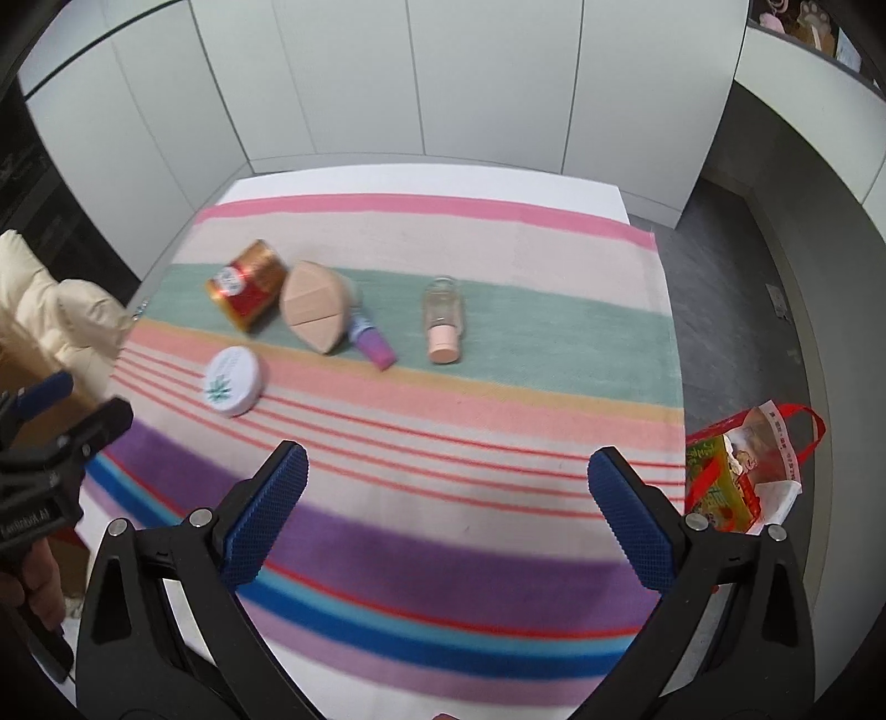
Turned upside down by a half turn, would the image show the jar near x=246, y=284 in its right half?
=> Yes.
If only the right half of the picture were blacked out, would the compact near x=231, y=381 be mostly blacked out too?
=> No.
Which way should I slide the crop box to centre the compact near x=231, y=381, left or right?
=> Left.
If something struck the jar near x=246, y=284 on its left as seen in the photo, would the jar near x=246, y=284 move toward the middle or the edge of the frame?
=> The middle.
